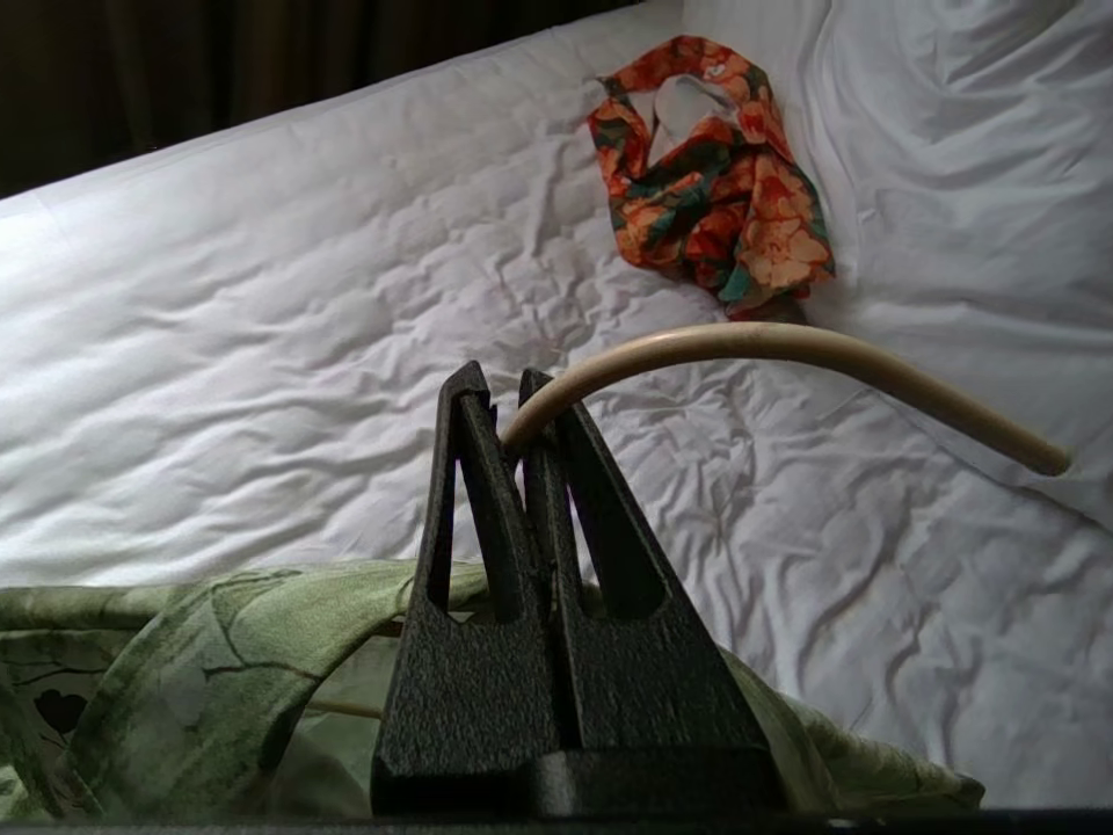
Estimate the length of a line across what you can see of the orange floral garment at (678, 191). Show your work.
Physical size ≈ 21.9 cm
Opposite edges: (610, 208), (795, 163)
Size in pixels = √((795 - 610)² + (208 - 163)²) = 190 px
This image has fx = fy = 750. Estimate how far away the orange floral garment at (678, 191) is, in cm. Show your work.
Distance from the camera = focal length × physical size / size in pixels = 750 × 21.9 / 190 = 86.4 cm
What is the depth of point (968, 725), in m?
0.649
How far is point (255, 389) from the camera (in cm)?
68.7
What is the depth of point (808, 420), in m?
0.811
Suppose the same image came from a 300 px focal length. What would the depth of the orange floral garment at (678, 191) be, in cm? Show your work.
Distance from the camera = focal length × physical size / size in pixels = 300 × 21.9 / 190 = 34.6 cm
